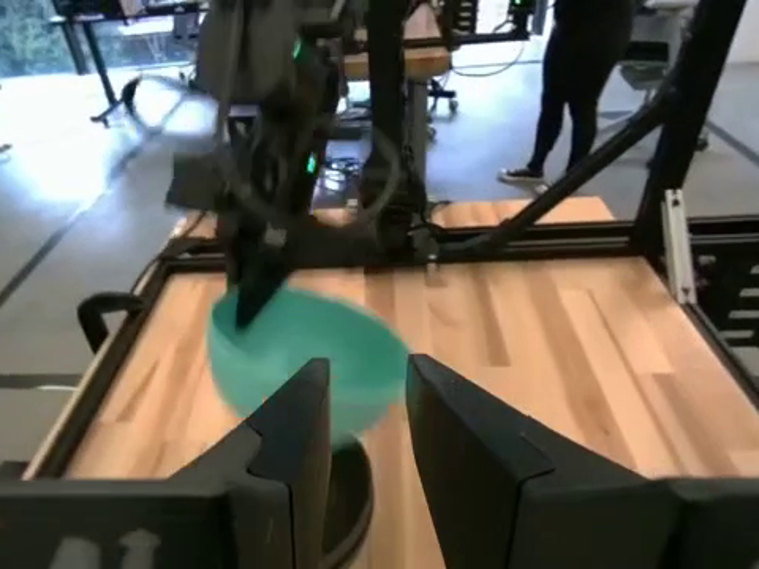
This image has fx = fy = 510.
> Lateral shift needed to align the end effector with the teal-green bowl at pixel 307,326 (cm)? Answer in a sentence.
Measured sideways from the fingers, the position of the teal-green bowl at pixel 307,326 is 2.0 cm to the left.
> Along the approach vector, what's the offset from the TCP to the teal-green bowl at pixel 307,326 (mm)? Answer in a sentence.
Measured along the approach axis, the fingertips are short of the teal-green bowl at pixel 307,326 by 282 mm.
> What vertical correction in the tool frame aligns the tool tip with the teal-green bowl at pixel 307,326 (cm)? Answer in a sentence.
The up/down move of the end effector in its own frame that lines it up with the teal-green bowl at pixel 307,326 is 11.3 cm down.
